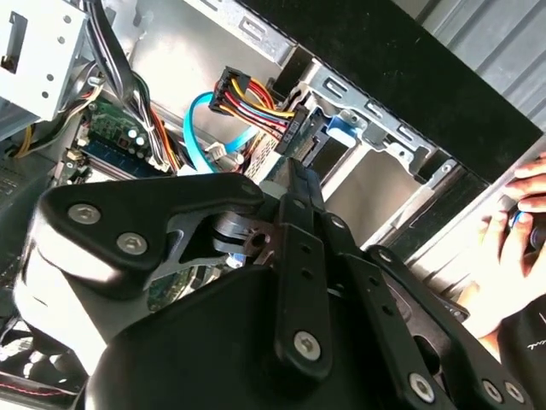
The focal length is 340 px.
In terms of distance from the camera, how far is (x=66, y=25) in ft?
0.501

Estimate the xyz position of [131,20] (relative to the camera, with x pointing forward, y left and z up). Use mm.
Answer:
(242, 101, 132)

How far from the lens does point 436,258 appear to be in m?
0.437

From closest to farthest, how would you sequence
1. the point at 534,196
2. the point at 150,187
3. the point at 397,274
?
the point at 150,187 → the point at 397,274 → the point at 534,196

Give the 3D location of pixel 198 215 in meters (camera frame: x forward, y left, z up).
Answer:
(0.096, 0.021, -0.004)

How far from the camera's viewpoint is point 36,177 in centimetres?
33.0

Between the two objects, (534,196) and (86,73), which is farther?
(534,196)

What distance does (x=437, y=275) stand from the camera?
0.452 meters

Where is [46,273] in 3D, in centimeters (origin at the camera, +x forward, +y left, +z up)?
(7.1, 4.8, -1.5)

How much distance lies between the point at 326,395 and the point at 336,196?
0.282 metres

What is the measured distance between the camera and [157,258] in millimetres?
73

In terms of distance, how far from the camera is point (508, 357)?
485 mm

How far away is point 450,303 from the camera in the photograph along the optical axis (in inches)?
18.38

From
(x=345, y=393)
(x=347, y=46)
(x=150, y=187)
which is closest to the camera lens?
(x=345, y=393)

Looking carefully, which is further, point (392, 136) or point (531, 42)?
point (531, 42)

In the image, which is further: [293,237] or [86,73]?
[86,73]

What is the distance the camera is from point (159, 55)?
31.1 cm

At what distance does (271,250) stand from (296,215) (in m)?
0.022

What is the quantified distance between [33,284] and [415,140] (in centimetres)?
17.1

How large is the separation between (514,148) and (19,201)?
0.389 meters

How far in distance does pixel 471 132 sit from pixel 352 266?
0.119 m

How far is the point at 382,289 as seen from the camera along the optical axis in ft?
0.298

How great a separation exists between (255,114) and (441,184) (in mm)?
111
